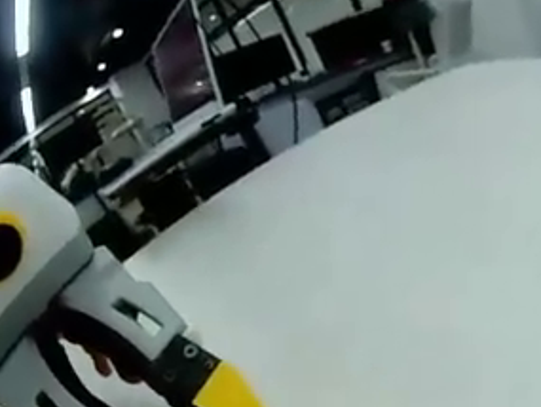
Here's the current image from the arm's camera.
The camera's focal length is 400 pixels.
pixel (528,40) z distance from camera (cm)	154.0
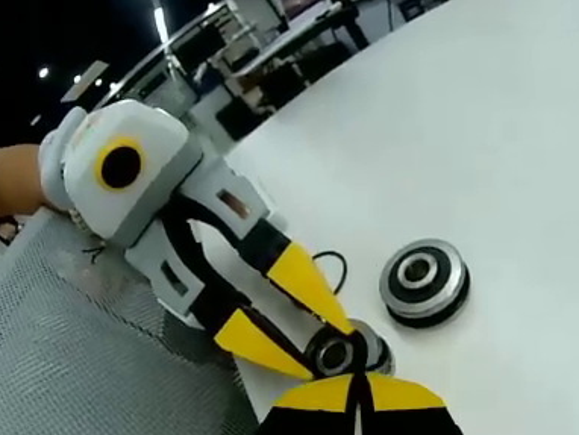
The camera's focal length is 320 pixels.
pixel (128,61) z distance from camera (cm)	436.8
